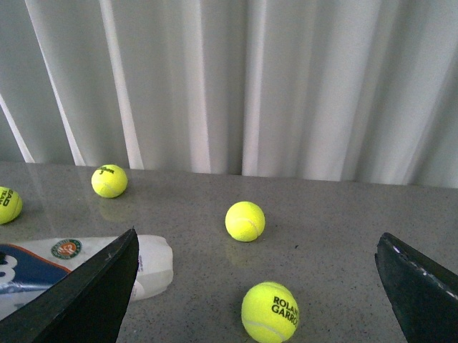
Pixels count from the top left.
the yellow ball at pixel (269, 305) lateral side vs the fingertips: Right.
up/down move to align with the yellow ball at pixel (269, 305) (tool frame): Down 20.5 centimeters.
remaining stroke from the gripper tips to the yellow ball at pixel (269, 305): 11.8 centimeters.
